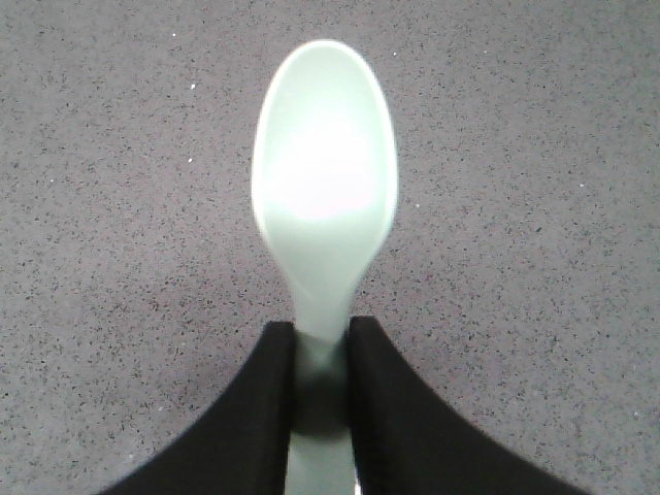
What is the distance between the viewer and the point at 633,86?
508mm

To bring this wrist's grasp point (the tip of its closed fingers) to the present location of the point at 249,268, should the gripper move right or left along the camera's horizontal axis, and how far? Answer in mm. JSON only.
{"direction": "left", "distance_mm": 56}

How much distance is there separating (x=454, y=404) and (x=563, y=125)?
11.08 inches

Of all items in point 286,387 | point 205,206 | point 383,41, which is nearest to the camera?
point 286,387

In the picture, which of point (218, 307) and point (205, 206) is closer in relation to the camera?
point (218, 307)

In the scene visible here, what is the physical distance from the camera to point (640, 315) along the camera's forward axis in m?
0.420

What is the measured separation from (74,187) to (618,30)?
1.813ft

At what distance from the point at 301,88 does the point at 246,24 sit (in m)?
0.435

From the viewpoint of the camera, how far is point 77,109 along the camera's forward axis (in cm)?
45.5

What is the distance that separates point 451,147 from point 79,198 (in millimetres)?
325

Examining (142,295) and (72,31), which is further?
(72,31)

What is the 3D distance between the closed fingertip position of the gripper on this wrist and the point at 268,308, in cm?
28.5

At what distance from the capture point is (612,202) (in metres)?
0.457

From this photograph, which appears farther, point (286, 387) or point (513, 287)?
point (513, 287)

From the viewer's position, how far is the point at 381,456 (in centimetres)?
8.0

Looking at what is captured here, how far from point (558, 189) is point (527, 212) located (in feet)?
0.130

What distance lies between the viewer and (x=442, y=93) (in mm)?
490

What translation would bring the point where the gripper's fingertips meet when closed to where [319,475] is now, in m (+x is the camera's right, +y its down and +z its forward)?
(0.000, 0.028, -0.002)

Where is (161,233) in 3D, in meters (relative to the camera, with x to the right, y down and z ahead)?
(-0.128, 0.007, 0.418)

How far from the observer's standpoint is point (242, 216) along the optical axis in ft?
1.406

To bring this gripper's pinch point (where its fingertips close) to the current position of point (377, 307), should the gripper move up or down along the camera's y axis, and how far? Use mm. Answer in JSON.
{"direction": "down", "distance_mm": 36}

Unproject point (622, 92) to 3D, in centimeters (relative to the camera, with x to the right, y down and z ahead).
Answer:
(29.7, -13.0, 50.4)

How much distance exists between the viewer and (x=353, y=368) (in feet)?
0.346

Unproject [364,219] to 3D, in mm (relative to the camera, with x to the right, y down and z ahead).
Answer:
(10, -1, 113)

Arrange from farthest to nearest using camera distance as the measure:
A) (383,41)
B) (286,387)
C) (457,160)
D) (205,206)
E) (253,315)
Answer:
(383,41)
(457,160)
(205,206)
(253,315)
(286,387)

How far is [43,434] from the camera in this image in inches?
14.07

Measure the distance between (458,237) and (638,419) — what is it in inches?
7.46
